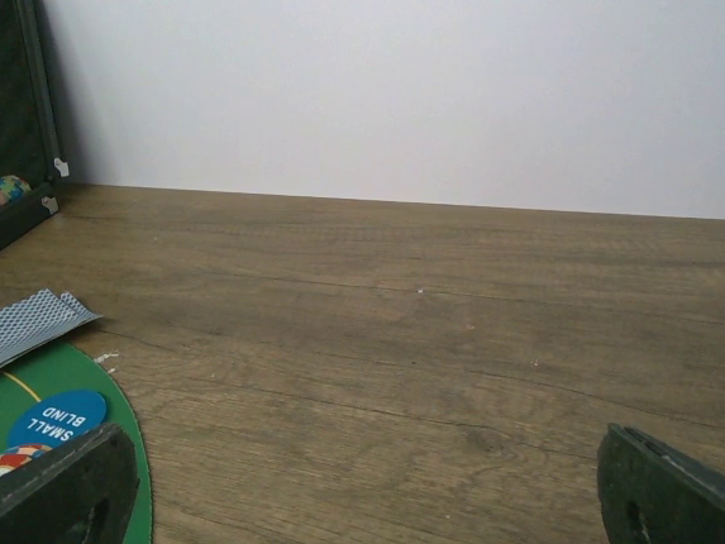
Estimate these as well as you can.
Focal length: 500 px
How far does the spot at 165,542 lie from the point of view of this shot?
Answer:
Depth: 0.209 m.
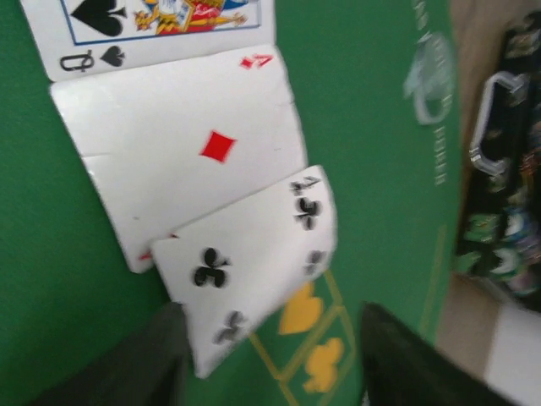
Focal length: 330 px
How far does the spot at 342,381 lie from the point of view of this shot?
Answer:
Depth: 0.203 m.
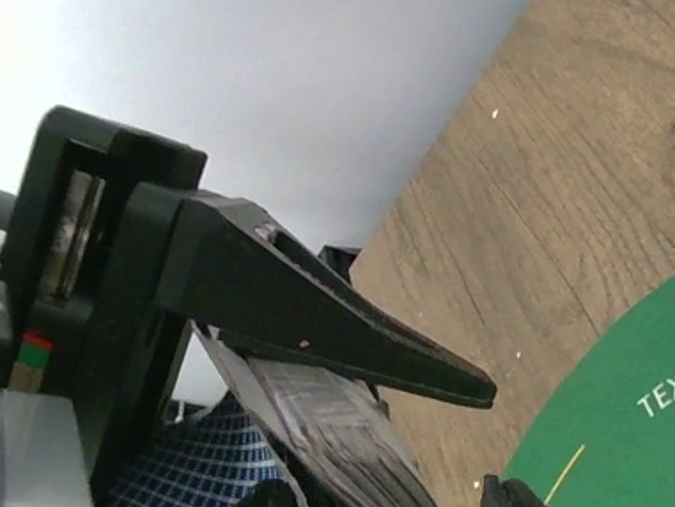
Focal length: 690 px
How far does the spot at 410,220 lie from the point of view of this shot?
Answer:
Depth: 0.564 m.
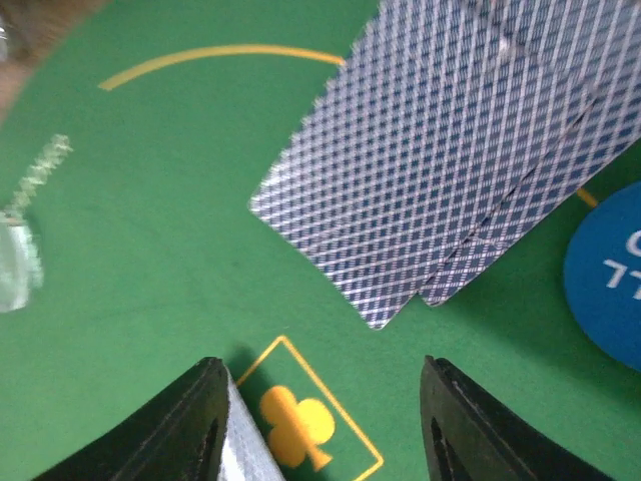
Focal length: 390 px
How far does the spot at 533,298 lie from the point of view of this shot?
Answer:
Depth: 0.106 m.
